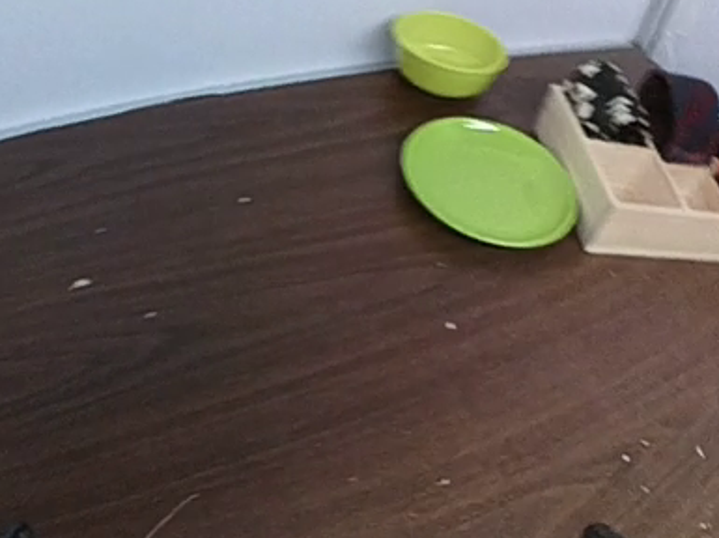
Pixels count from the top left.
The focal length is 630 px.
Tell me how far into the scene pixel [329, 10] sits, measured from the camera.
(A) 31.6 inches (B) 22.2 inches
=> (B) 22.2 inches
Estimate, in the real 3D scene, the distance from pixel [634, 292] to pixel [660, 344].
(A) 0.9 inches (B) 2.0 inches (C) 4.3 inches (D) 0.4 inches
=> (B) 2.0 inches
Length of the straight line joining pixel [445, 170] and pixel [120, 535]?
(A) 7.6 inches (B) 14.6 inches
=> (B) 14.6 inches
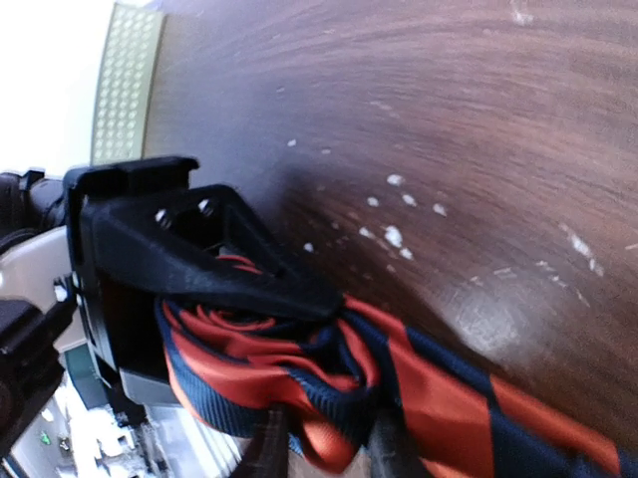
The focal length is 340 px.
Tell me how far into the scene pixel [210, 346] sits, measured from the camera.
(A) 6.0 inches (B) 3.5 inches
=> (B) 3.5 inches
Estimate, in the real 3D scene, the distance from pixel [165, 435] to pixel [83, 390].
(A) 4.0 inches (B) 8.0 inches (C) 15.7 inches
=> (C) 15.7 inches
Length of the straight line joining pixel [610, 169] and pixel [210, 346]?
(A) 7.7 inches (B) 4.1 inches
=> (B) 4.1 inches
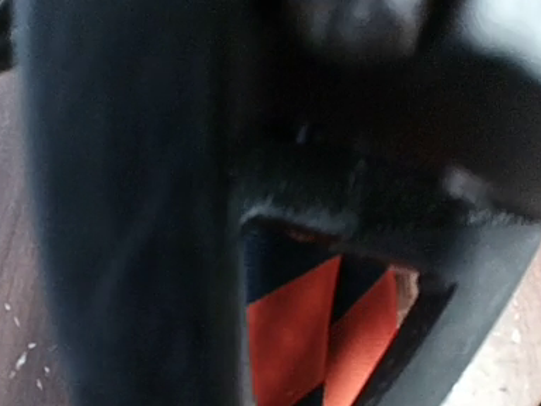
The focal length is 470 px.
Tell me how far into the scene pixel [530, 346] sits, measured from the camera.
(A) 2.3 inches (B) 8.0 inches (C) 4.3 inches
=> (C) 4.3 inches
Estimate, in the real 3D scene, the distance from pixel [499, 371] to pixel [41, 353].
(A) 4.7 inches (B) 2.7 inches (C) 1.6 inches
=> (A) 4.7 inches
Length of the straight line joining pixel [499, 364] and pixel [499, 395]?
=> 0.3 inches.
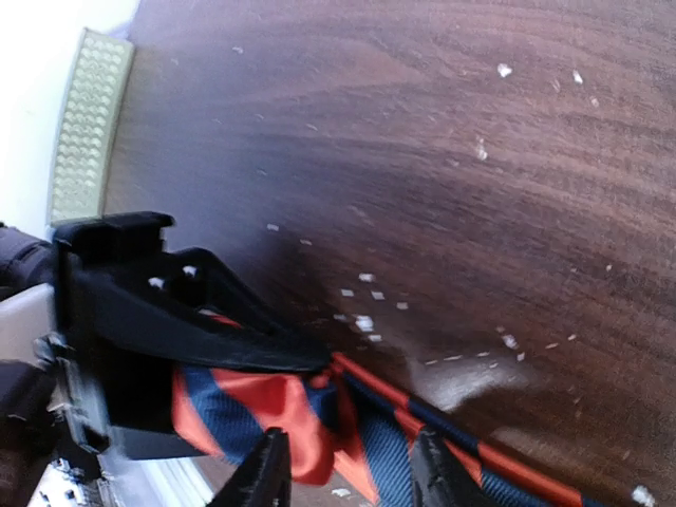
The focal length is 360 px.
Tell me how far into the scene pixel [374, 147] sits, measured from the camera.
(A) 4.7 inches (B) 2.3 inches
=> (A) 4.7 inches
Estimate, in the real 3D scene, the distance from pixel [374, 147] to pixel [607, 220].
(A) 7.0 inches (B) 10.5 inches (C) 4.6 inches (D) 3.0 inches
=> (D) 3.0 inches
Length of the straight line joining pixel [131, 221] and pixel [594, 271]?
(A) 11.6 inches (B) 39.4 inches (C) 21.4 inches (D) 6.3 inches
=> (D) 6.3 inches
